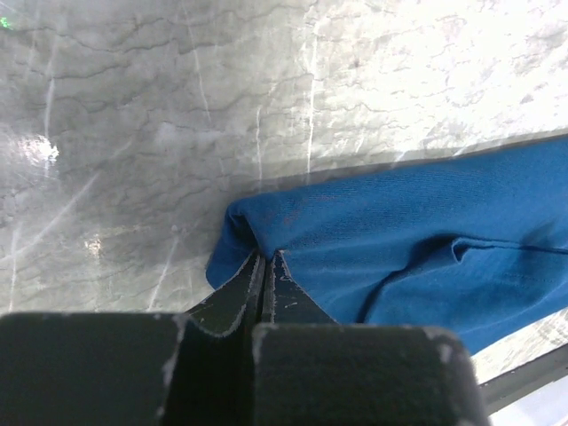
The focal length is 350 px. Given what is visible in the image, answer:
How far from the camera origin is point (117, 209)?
12.9cm

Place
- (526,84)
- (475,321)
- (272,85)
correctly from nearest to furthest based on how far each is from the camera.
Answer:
(272,85) < (526,84) < (475,321)

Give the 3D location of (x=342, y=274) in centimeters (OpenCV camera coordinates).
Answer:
(3.2, 3.2, 19.0)

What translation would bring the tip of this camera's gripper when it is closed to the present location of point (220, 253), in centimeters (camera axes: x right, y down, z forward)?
(-2.2, 0.0, 0.8)

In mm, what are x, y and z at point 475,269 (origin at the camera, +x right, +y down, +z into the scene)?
(135, 38, 241)

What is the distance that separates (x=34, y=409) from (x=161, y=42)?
10.5 centimetres

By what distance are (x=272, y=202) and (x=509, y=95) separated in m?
0.140

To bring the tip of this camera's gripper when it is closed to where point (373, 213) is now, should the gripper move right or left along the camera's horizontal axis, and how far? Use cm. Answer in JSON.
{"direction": "right", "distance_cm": 5.1}

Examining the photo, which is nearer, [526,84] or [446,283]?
[526,84]

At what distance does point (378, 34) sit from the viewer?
0.133m

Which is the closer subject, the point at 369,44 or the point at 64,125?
the point at 64,125

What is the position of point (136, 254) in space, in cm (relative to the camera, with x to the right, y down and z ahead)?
(-6.0, 1.6, 14.2)

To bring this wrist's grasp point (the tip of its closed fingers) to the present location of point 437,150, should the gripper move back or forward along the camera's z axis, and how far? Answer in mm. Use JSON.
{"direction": "forward", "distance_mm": 31}

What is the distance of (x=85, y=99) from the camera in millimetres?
106

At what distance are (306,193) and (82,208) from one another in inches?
3.48

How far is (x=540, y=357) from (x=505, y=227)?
39.6cm

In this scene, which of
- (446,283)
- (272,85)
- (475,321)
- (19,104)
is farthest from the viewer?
(475,321)

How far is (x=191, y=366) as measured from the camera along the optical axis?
0.137 ft

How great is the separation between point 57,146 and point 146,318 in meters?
0.101

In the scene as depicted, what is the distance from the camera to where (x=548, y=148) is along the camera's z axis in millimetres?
211

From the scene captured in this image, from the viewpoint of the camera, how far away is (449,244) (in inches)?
8.30

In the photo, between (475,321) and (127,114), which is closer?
(127,114)

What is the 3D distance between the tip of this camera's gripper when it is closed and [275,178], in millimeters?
33

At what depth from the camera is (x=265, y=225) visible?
0.147 m

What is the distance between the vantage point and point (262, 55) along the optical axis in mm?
120

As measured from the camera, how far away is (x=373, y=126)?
6.13 inches

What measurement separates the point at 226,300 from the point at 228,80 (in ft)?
0.248
